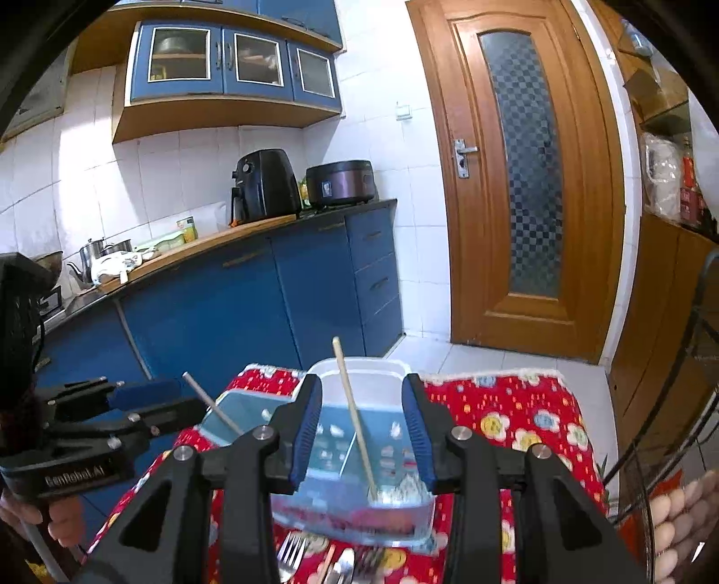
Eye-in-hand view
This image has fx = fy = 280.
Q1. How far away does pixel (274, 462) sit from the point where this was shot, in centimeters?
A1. 6.7cm, roughly.

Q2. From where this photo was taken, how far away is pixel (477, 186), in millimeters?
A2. Roughly 1055mm.

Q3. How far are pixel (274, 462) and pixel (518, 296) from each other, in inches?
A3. Best guess: 53.4in.

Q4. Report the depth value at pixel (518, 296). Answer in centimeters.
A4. 116.7cm or so.

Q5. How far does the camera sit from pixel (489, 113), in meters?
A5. Maybe 0.865m.

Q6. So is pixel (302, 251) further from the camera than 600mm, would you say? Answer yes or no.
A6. Yes.

